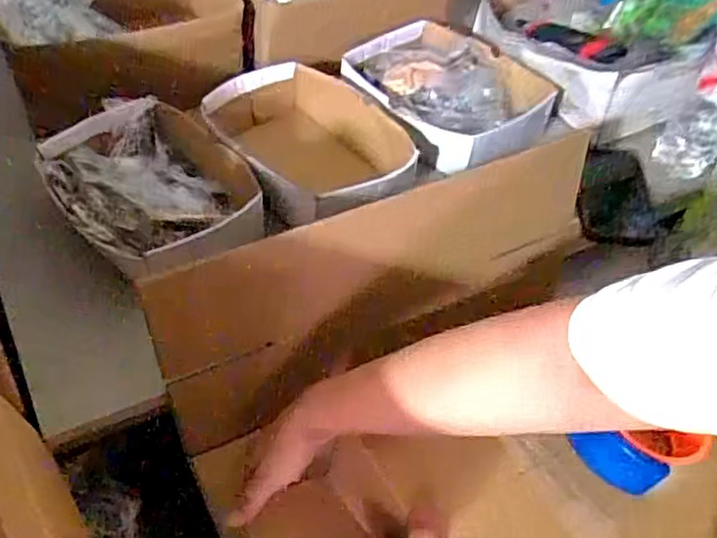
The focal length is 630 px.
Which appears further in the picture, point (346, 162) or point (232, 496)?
point (346, 162)

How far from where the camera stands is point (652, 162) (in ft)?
2.936

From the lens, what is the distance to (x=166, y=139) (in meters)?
0.757

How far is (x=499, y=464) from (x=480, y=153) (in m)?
0.388

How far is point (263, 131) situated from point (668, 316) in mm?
599

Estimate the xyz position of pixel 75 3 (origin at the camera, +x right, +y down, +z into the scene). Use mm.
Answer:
(-403, -369, 897)

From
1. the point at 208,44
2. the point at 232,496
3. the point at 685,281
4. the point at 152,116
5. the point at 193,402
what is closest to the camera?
the point at 685,281

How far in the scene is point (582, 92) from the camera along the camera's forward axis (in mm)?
878

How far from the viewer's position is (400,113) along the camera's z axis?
829 mm

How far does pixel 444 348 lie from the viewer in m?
0.451

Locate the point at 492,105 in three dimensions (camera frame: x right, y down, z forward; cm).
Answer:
(16.4, -20.3, 89.0)

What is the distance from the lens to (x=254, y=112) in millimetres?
846

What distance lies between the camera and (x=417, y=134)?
826 mm

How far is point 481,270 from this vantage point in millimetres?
712

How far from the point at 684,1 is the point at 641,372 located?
63.0cm

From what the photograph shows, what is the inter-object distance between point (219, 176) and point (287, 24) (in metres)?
0.317

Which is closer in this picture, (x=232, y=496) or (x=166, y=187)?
(x=232, y=496)

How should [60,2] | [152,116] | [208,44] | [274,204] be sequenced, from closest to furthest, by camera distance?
1. [274,204]
2. [152,116]
3. [60,2]
4. [208,44]

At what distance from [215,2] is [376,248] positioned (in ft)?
2.387

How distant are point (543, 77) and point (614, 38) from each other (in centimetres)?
9.2

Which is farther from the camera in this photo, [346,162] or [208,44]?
[208,44]

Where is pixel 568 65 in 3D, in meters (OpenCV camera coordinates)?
(0.253, -0.247, 0.890)

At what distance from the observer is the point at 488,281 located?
719 millimetres
